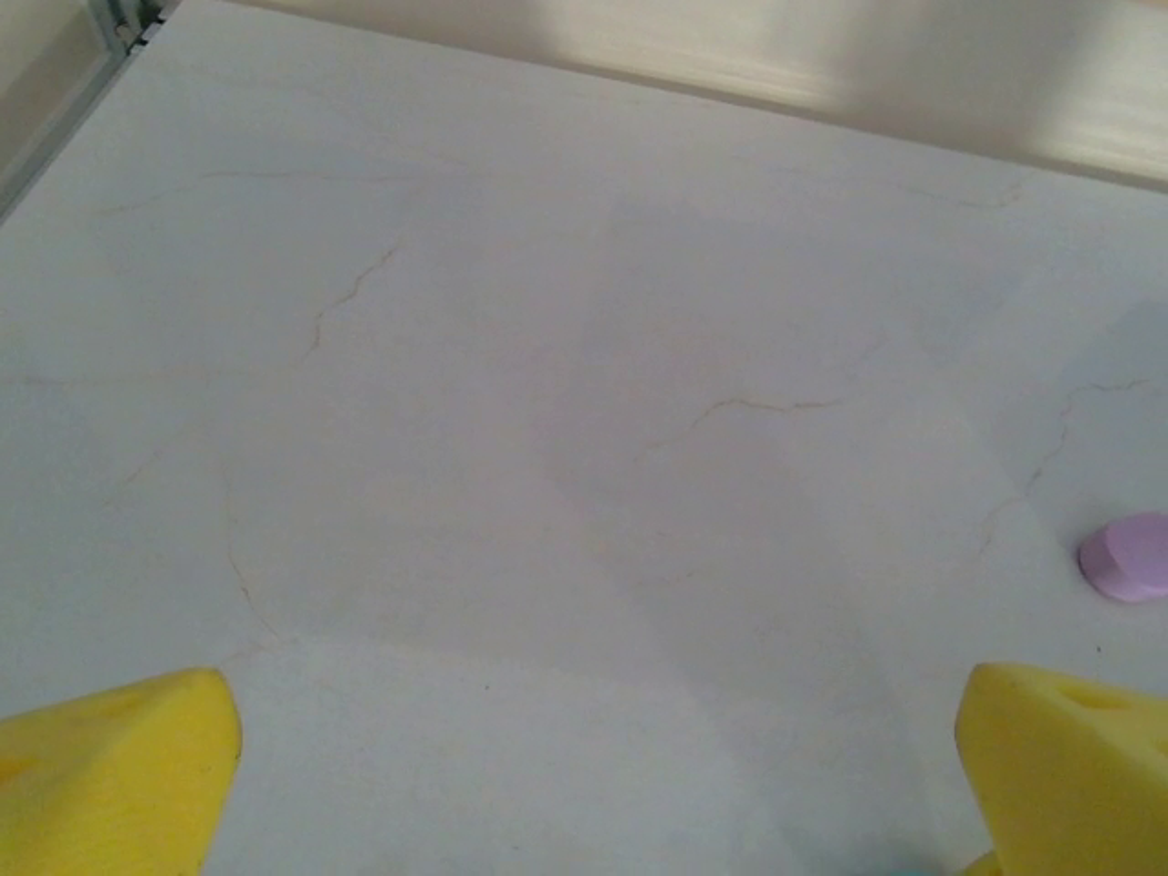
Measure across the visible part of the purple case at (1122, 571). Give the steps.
Physical size ≈ 4.2 cm
Edges: (1122, 519), (1122, 601)
Apparent size = 601 - 519 = 82 px
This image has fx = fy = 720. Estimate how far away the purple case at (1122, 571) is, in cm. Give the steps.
Distance = focal length * physical size / apparent size = 720 * 4.2 / 82 = 36.9 cm
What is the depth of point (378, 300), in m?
0.400
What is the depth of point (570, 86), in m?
0.536
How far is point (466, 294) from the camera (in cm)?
41.2
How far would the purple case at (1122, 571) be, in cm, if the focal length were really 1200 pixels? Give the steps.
Distance = focal length * physical size / apparent size = 1200 * 4.2 / 82 = 61.5 cm
